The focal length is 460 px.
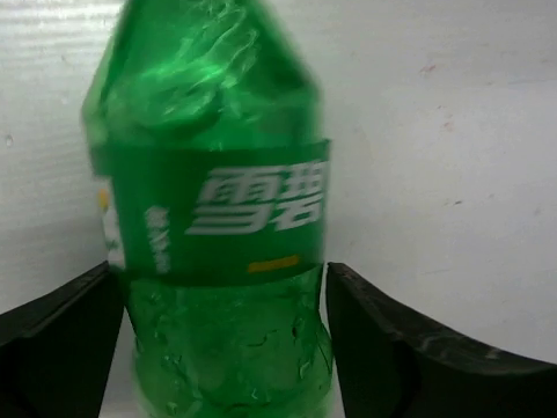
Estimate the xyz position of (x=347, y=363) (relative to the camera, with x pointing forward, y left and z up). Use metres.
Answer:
(0.117, -0.018, -0.039)

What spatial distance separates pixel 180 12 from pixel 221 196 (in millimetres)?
44

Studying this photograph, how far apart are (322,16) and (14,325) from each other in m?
0.124

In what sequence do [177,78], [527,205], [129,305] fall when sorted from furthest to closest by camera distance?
[527,205], [129,305], [177,78]

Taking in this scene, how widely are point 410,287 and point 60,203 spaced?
0.440ft

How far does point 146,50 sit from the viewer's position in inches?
4.12

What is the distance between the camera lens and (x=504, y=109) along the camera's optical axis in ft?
0.567

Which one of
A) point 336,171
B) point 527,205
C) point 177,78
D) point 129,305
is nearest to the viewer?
point 177,78

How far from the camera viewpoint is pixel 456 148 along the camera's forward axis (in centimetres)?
17.2

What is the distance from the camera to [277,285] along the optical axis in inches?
4.72

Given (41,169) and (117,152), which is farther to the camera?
(41,169)

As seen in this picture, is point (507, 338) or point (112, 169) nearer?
point (112, 169)

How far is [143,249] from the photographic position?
11.1cm

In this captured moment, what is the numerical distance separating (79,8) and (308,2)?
0.229 feet

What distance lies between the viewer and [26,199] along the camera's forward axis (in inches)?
5.50

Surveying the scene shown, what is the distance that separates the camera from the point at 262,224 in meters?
0.112

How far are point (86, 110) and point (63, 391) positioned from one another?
0.083m

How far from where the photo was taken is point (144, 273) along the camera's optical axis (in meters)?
0.113

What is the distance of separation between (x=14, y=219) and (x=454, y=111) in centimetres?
15.6

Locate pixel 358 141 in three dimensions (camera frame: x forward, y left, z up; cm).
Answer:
(16.2, -2.8, 2.3)

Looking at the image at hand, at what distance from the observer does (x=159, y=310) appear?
0.115m

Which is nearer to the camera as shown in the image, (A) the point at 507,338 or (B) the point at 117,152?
(B) the point at 117,152

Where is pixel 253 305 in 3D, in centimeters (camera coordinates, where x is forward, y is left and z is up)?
(11.7, 0.7, -2.5)
